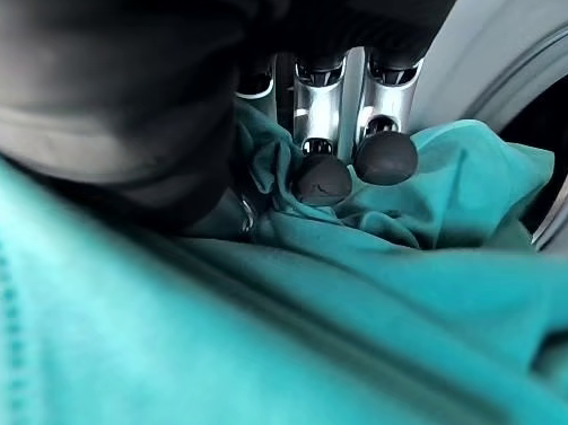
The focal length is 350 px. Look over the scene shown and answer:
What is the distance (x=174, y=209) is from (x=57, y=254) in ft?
0.084

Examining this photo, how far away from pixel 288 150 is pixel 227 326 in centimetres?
6.1

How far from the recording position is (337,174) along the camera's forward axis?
10.9cm

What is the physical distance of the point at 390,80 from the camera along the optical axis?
0.103 metres

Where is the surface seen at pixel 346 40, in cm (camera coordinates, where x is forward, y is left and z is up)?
(8.3, -1.4, 3.8)

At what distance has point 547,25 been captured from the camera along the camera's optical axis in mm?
220

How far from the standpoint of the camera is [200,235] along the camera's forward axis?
3.81 inches

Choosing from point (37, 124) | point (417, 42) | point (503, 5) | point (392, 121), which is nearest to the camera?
point (37, 124)

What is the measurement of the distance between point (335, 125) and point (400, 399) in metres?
0.078

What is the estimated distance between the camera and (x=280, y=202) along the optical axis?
0.358 feet

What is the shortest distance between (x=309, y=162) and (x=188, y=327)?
63mm

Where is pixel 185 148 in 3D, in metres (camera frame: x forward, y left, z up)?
(0.069, 0.019, 0.012)

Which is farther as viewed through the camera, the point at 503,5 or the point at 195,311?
the point at 503,5

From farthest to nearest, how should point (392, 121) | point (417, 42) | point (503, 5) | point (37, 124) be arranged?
point (503, 5) > point (392, 121) > point (417, 42) > point (37, 124)

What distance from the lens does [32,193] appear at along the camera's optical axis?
72 mm

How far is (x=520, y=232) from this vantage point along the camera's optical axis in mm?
133

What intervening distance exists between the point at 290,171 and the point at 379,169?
0.027 metres

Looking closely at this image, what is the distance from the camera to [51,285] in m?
0.068

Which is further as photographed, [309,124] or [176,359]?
[309,124]

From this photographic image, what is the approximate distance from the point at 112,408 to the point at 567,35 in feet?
0.997

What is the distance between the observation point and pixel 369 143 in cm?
11.1

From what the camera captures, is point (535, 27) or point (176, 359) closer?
point (176, 359)

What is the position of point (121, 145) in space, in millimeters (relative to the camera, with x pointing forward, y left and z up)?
(64, 29, 12)
